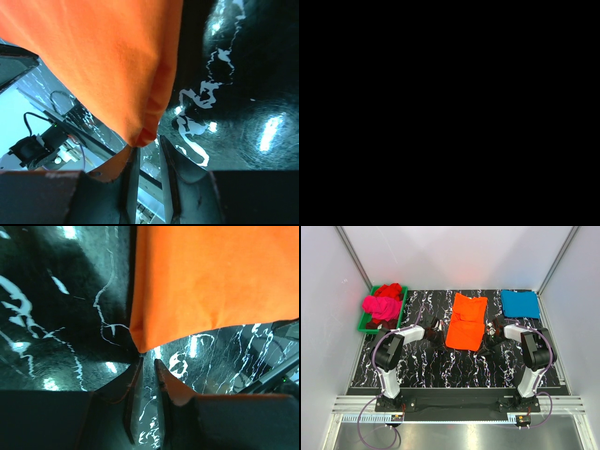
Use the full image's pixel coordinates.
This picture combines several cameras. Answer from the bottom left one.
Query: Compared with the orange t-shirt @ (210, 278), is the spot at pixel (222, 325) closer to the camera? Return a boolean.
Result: false
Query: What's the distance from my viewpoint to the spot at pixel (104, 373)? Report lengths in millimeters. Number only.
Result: 139
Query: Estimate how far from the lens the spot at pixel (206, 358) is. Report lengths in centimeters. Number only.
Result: 21.2
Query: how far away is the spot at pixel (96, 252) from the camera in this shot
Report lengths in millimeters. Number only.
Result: 90
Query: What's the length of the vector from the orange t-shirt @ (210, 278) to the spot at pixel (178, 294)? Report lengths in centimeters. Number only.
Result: 2.7
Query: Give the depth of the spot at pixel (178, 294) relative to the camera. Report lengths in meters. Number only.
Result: 0.114
